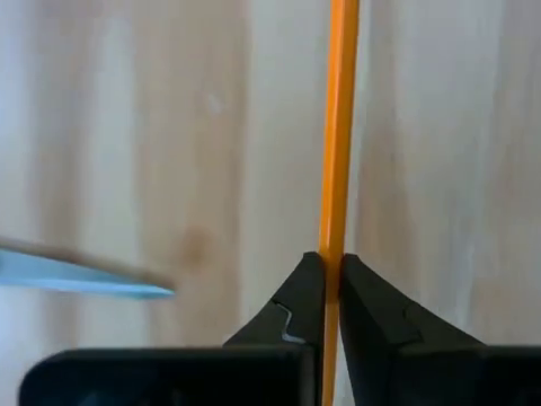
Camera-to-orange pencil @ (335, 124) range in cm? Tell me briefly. Close to 9.3 cm.
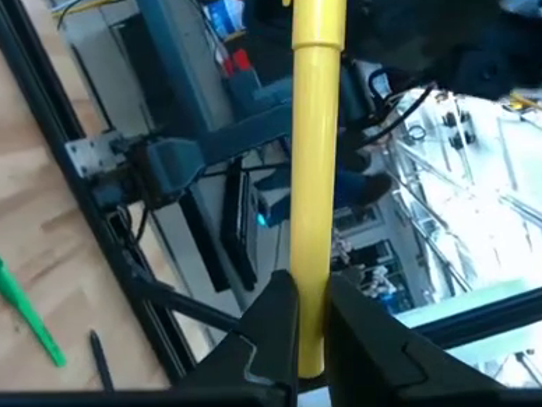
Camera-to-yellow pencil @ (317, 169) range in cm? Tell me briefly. Close to 9.7 cm.
